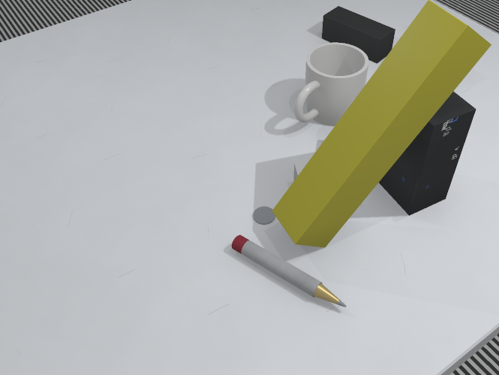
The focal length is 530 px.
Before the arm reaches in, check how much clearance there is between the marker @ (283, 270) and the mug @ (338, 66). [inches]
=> 6.6 inches
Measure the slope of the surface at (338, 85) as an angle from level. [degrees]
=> 90°
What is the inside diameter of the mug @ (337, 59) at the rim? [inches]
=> 2.6 inches
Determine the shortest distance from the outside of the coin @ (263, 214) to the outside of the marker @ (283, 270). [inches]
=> 1.1 inches
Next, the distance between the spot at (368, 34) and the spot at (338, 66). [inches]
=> 3.8 inches
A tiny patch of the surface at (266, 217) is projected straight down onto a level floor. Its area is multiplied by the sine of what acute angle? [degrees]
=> 90°
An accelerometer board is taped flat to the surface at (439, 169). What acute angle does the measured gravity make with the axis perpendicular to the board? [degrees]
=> 90°
